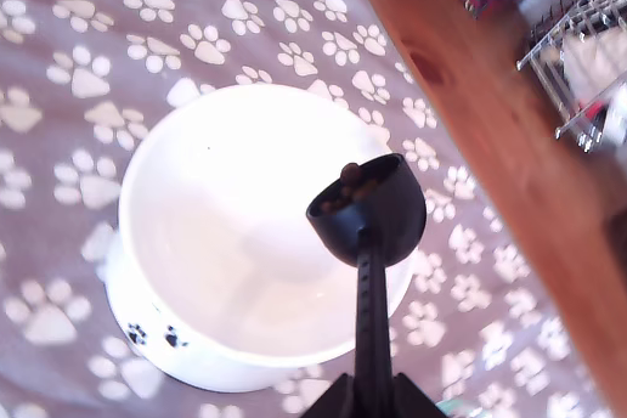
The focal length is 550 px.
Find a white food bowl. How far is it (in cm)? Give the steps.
Location: (212, 224)
Edge pixels: (214, 390), (269, 85)
Size in the image = √((269 - 214)² + (390 - 85)²) = 310 px
Actual size ≈ 14.5 cm
Distance = focal length × actual size / size in the image = 550 × 14.5 / 310 = 25.7 cm
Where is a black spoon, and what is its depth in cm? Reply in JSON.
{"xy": [368, 207], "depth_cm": 19.4}
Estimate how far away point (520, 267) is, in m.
0.43
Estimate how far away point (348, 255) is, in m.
0.20
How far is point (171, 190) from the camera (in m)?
0.25
